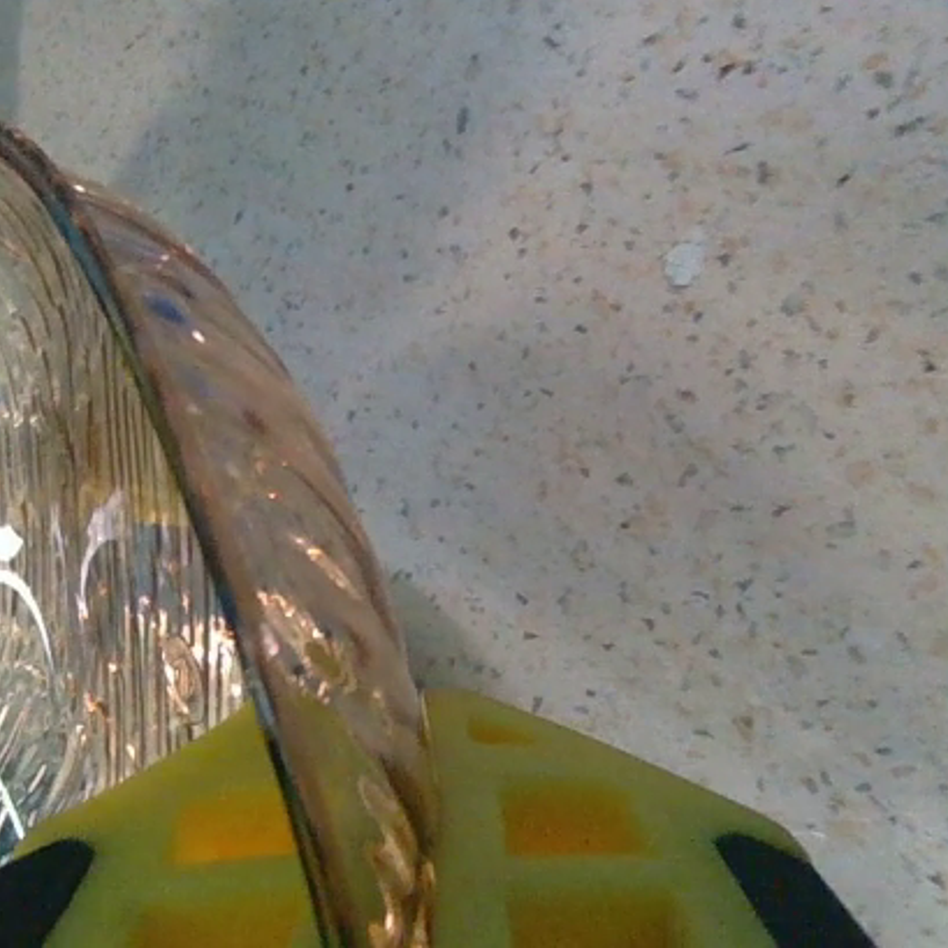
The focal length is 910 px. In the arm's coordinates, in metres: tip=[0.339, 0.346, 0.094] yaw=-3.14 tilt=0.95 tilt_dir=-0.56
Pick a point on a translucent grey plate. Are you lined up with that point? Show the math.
Translucent grey plate: at (165, 564)
Spot straight below the gripper: (784, 609)
Error right in the picture ≈ -0.057 m
Error up in the picture ≈ 0.009 m
Picture right, in the arm's axes = (cos(yaw), sin(yaw)) = (cos(-3.14), sin(-3.14)) = (-1.000, -0.002)
Picture up, in the arm's axes = (-sin(yaw), cos(yaw)) = (0.002, -1.000)
Move = error right × picture right + error up × picture up = -0.057 × (-1.000, -0.002) + 0.009 × (0.002, -1.000) = (0.057, -0.009) m
Goal = tip + move = (0.339, 0.346) + (0.057, -0.009) = (0.396, 0.337) m
Length of the move = √(0.057² + (-0.009)²) = 0.058 m
Lined up (within 0.02 m)? 0.058 ≥ 0.02, so no
